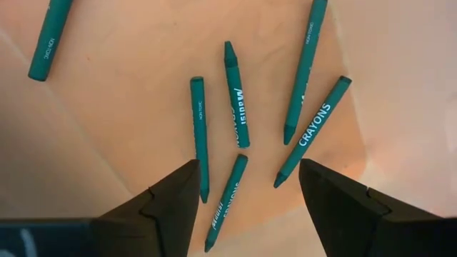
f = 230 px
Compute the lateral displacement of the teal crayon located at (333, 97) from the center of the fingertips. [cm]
Right 5 centimeters
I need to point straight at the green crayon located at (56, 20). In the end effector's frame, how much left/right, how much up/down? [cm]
Left 10 centimeters, then up 7 centimeters
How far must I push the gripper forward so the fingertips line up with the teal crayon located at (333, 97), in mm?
46 millimeters
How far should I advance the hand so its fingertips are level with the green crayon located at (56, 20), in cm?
3 centimeters
